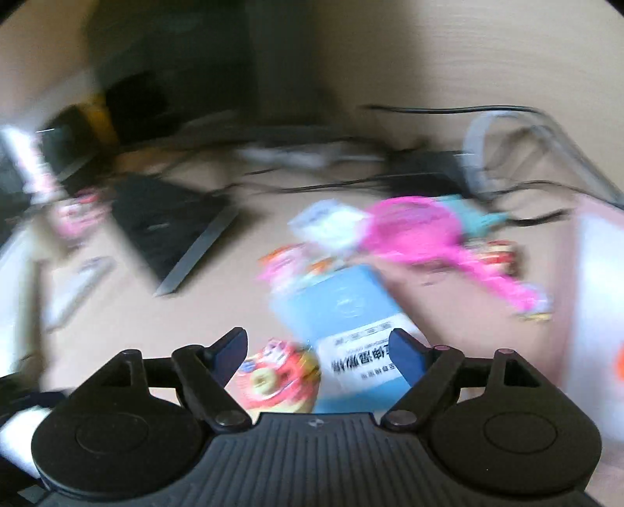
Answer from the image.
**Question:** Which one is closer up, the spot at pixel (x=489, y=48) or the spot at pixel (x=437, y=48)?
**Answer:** spot at pixel (x=489, y=48)

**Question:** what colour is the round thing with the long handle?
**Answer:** bright pink

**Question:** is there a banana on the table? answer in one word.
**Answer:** no

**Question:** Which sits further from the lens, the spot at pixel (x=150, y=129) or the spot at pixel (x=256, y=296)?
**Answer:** spot at pixel (x=150, y=129)

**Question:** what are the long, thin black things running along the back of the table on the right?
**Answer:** they look like cables.

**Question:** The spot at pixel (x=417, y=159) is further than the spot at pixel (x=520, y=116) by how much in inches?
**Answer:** 3.5

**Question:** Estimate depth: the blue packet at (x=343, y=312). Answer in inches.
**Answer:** 7.5

